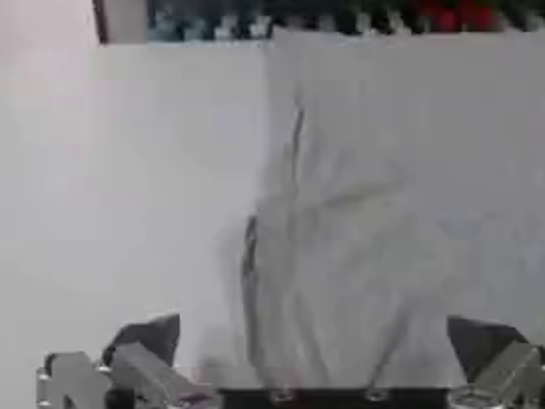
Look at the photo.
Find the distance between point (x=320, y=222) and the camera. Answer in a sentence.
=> From the lens, point (x=320, y=222) is about 31.1 cm away.
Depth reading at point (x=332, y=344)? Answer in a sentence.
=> The picture puts point (x=332, y=344) at a depth of 24.0 cm.
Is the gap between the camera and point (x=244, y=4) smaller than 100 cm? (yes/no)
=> no
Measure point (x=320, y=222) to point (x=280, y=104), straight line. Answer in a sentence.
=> The 3D distance between point (x=320, y=222) and point (x=280, y=104) comes to 15.1 cm.
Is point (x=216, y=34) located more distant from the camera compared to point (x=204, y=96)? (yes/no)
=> yes
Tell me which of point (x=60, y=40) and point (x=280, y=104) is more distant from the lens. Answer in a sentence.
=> Between point (x=60, y=40) and point (x=280, y=104), the greater distance from the camera belongs to point (x=60, y=40).
